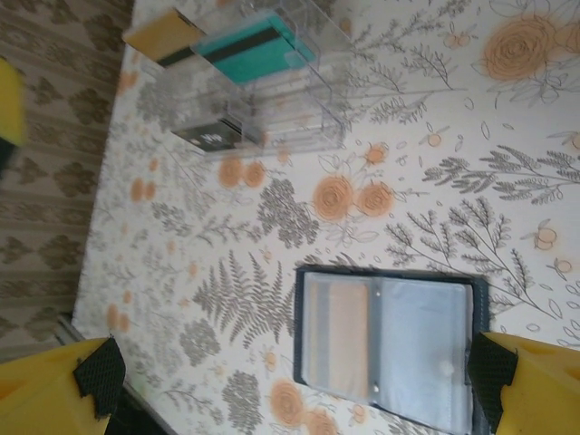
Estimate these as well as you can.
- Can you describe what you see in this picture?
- A clear holder with several cards in it and an open dark-edged wallet with see-through pockets sit on a flower-patterned surface, with yellow and black gripper parts at the edges.
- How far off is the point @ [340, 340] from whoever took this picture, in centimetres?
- About 28.7 centimetres
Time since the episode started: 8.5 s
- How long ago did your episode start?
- 8.5 seconds ago
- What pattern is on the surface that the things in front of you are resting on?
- It has orange flowers with grey leaves and ferns on a white background.
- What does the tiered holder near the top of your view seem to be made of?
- It seems to be made of clear plastic.
